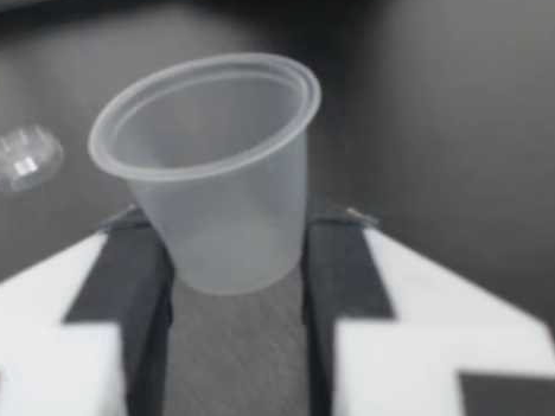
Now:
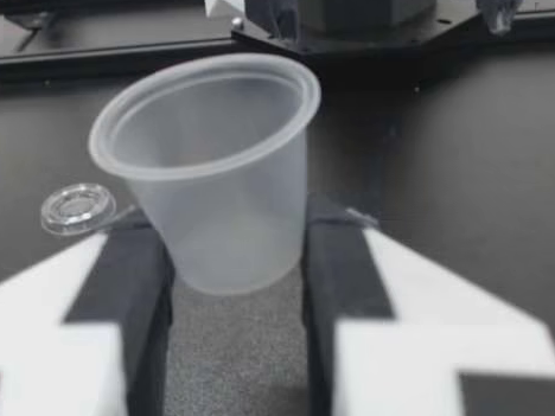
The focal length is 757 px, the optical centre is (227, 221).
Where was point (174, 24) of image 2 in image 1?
out of view
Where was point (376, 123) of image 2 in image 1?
[330, 32]
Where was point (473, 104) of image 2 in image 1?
[430, 1]
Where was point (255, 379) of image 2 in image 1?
[220, 309]
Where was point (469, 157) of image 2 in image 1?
[429, 54]
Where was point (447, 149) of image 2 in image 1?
[406, 49]
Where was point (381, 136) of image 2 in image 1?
[336, 45]
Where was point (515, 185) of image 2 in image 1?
[480, 76]
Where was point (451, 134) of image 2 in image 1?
[409, 33]
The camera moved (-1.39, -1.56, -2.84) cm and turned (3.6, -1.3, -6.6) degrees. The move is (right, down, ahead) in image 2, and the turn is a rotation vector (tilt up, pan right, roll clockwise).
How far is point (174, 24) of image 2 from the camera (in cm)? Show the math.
In image 1: out of view, so can't triangulate
Depth by eye ≈ 76.1 cm
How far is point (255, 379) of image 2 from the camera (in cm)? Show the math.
In image 1: (220, 309)
Lens distortion: small
Without the rotation = (220, 309) rotated by (-3.6, 1.3, 6.6) degrees = (224, 357)
Shift in x = 224 - 255 = -31 px
Pixels from centre = 224 - 227 = -3 px
Depth = (focal length × move right - pixels from centre × move ahead) / shift = (757 × (-1.39) - (-3) × (-2.84)) / (-31) = (-1052.23 - 8.52) / (-31) = -1060.75 / (-31) = 34.2 cm
